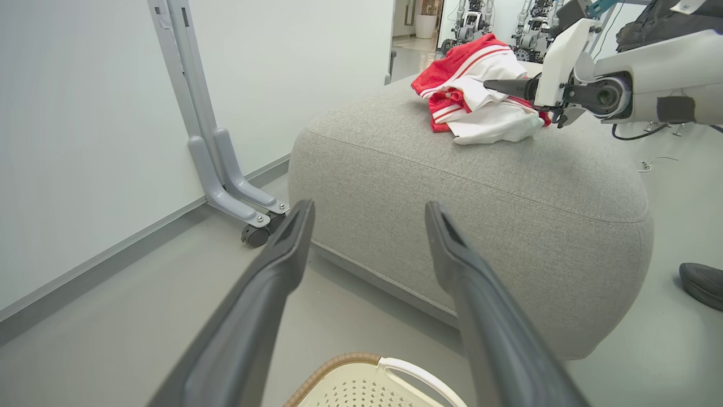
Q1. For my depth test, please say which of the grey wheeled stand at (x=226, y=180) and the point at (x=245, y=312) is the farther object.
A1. The grey wheeled stand at (x=226, y=180), by depth.

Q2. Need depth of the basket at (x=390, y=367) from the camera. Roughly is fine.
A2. I'd say 33cm.

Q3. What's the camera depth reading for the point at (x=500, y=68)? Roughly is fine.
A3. Roughly 38cm.

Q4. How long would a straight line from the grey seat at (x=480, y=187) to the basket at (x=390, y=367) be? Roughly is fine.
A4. Best guess: 25cm.

